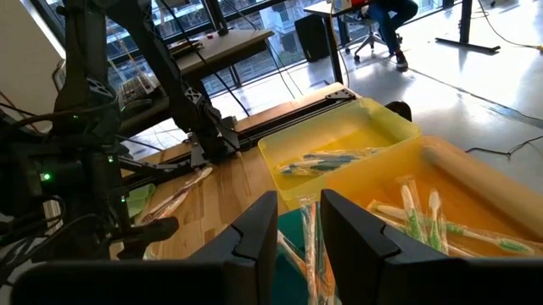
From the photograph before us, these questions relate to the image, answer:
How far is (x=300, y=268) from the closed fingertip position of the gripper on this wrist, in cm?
25.3

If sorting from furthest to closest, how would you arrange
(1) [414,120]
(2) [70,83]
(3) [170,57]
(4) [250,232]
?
(1) [414,120]
(3) [170,57]
(2) [70,83]
(4) [250,232]

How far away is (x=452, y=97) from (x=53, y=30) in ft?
12.856

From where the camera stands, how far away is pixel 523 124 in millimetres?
1663

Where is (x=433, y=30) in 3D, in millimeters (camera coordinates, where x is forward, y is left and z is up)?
(3240, -1867, 1444)

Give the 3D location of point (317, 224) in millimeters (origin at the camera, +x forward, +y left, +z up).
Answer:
(345, -51, -91)

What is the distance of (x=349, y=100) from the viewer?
70.3 cm

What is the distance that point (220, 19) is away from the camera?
145.3 cm

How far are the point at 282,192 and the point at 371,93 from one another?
2401 mm

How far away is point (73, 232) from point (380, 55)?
3492mm

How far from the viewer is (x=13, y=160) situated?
0.938ft

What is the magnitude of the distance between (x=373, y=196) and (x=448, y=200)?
0.103 metres

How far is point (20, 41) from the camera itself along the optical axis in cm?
268.4

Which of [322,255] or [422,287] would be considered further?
[322,255]

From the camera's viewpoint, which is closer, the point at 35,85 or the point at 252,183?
the point at 252,183

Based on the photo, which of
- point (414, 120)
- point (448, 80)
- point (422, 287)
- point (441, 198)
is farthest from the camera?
point (448, 80)

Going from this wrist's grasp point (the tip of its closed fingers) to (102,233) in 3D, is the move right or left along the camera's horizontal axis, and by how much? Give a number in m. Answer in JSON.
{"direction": "left", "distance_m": 0.218}

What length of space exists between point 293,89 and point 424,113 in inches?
56.14

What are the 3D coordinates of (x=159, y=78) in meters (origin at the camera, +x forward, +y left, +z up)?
(0.557, 0.238, 0.150)

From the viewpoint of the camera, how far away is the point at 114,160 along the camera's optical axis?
37.8 cm

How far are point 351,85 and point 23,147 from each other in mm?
2834

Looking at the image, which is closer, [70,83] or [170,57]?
[70,83]

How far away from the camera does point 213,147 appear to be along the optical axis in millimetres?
662

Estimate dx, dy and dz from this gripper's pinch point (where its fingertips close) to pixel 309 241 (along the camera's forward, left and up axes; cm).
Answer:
(22.4, -2.9, -8.9)

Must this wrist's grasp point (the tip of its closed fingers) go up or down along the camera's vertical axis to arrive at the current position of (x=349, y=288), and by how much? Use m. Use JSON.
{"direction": "down", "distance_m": 0.019}

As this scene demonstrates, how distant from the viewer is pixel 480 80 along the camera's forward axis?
2.181 m

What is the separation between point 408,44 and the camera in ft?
10.541
